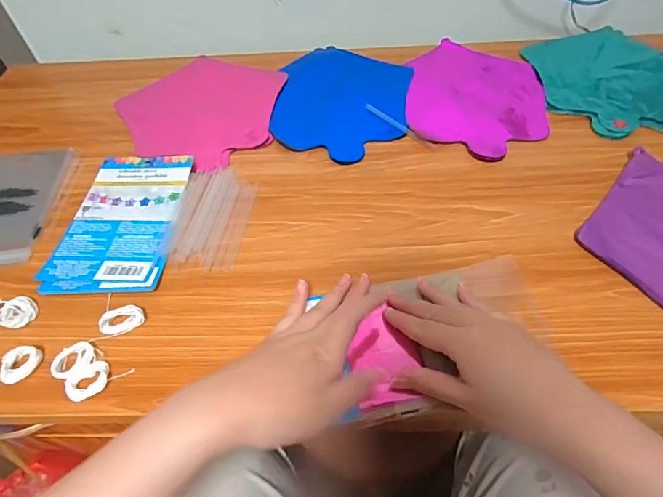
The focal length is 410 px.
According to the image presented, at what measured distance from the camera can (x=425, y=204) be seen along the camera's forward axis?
45.1 centimetres

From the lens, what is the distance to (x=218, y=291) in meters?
0.396

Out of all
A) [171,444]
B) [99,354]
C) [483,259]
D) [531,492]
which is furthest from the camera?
[531,492]

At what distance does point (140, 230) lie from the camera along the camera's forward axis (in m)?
0.444

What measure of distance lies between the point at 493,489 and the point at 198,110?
60.9 cm

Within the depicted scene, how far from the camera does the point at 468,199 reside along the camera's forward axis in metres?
0.454

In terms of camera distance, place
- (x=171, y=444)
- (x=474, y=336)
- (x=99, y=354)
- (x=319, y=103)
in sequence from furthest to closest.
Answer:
(x=319, y=103)
(x=99, y=354)
(x=474, y=336)
(x=171, y=444)

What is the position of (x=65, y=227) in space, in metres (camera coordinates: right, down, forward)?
(-0.291, -0.023, 0.453)

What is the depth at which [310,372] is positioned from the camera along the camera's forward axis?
0.292 m

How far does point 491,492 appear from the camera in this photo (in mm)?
489

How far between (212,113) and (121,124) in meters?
0.134

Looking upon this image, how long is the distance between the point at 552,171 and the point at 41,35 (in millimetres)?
937

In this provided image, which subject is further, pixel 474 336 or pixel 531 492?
pixel 531 492

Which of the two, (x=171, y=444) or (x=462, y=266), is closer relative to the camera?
(x=171, y=444)

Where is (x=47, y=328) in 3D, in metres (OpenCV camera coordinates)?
(-0.263, 0.074, 0.384)

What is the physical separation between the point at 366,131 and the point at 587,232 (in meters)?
0.273

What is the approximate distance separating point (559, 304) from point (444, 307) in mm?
107

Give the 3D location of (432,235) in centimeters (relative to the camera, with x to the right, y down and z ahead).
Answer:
(10.3, -1.4, 42.2)

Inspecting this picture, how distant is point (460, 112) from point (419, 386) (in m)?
0.372

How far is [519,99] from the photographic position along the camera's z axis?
1.791 feet

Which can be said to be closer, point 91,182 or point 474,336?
point 474,336

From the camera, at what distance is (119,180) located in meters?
0.494

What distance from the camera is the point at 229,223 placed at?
44.3cm
